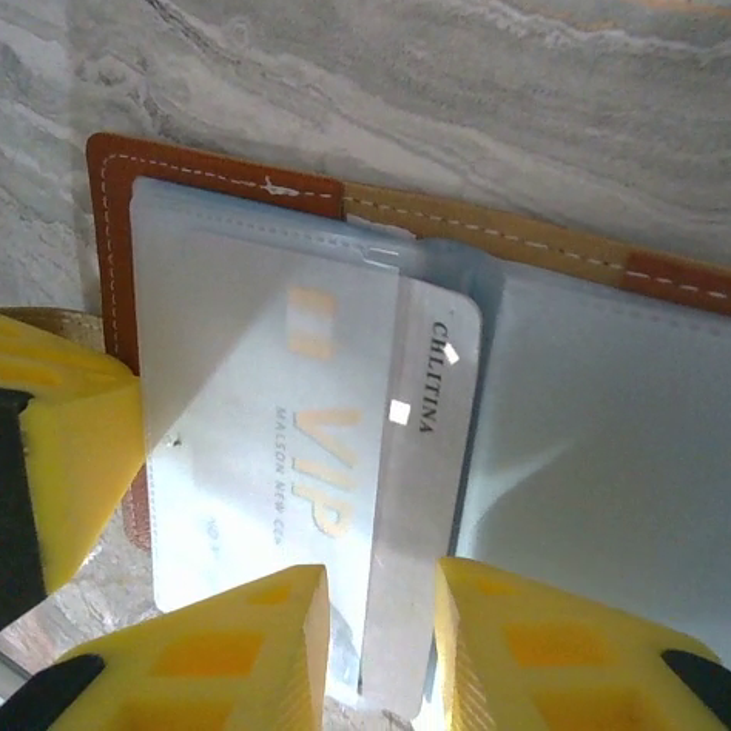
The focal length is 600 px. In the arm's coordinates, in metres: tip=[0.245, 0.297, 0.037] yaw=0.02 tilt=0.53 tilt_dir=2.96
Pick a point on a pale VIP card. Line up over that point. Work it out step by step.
Pale VIP card: at (296, 454)
Spot straight below the gripper: (409, 554)
Error right in the picture ≈ -0.022 m
Error up in the picture ≈ 0.014 m
Picture right, in the arm's axes = (cos(yaw), sin(yaw)) = (cos(0.02), sin(0.02)) = (1.000, 0.020)
Picture up, in the arm's axes = (-sin(yaw), cos(yaw)) = (-0.020, 1.000)
Move = error right * picture right + error up * picture up = -0.022 * (1.000, 0.020) + 0.014 * (-0.020, 1.000) = (-0.022, 0.014) m
Target = tip + move = (0.245, 0.297) + (-0.022, 0.014) = (0.223, 0.311) m
Length of the move = sqrt((-0.022)^2 + 0.014^2) = 0.026 m
Lined up already (within 0.02 m)? 0.026 >= 0.02, so no
